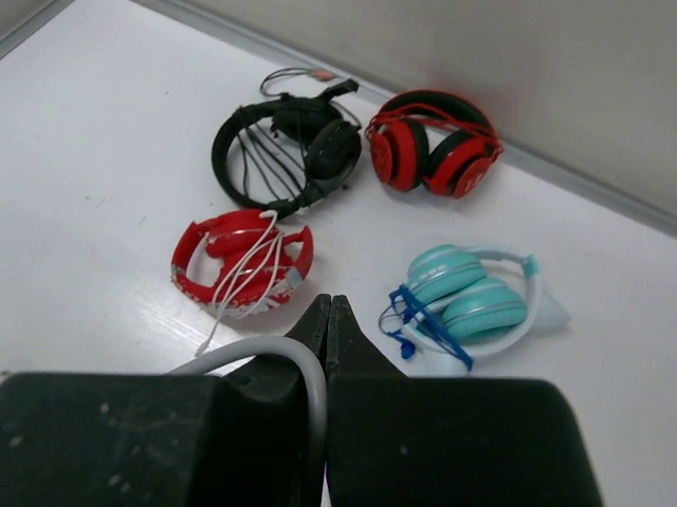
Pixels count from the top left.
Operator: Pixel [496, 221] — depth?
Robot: Pixel [496, 221] sits 53.8 cm from the camera.
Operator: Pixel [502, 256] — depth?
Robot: Pixel [502, 256] sits 47.0 cm from the camera.
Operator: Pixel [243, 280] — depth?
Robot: Pixel [243, 280] sits 41.2 cm from the camera.
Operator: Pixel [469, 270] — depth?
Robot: Pixel [469, 270] sits 43.0 cm from the camera.
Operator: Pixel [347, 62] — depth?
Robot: Pixel [347, 62] sits 63.7 cm from the camera.
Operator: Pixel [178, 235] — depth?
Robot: Pixel [178, 235] sits 51.9 cm from the camera.
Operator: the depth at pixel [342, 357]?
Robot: The depth of pixel [342, 357] is 8.7 cm.
